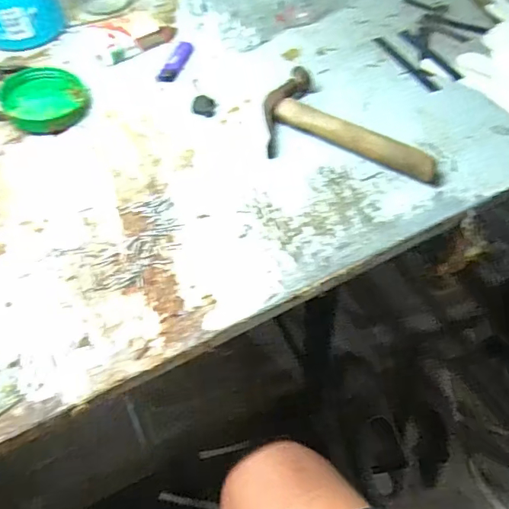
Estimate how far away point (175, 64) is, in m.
0.595
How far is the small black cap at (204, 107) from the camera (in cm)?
55.1
